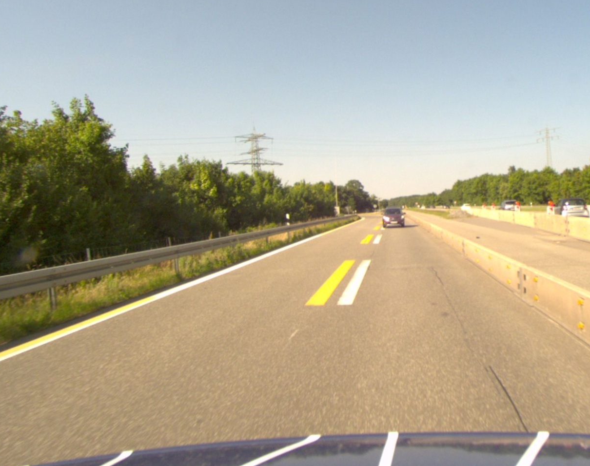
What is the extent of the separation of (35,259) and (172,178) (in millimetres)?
16379

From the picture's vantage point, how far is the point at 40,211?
1321cm

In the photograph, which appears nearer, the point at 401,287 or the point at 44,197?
the point at 401,287

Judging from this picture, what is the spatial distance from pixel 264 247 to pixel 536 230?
1402 centimetres

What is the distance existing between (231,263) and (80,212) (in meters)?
4.22

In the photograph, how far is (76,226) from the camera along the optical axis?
1360 cm

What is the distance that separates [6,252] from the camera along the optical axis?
11916 millimetres

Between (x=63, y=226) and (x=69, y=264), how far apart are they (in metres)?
1.03

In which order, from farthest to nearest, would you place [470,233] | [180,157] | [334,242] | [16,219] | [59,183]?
[180,157] → [470,233] → [334,242] → [59,183] → [16,219]

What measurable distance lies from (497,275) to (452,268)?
2774 millimetres

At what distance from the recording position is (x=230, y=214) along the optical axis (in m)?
28.4

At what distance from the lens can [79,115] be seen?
63.6ft

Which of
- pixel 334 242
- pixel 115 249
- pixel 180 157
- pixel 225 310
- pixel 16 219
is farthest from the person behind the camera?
pixel 180 157

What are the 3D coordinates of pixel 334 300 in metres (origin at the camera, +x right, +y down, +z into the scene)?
(0.80, 1.22, 8.11)

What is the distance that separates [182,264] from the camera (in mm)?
12599

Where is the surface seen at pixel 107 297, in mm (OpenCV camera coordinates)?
(-3345, 1188, 9474)

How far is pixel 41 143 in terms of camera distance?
1623 centimetres

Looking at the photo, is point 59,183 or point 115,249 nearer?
point 59,183

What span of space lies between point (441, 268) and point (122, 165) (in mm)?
13380

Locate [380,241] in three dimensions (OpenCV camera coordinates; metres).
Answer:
(4.16, 0.40, 20.63)

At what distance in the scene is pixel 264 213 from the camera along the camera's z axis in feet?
114

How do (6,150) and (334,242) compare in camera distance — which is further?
(334,242)

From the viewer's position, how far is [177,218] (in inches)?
888
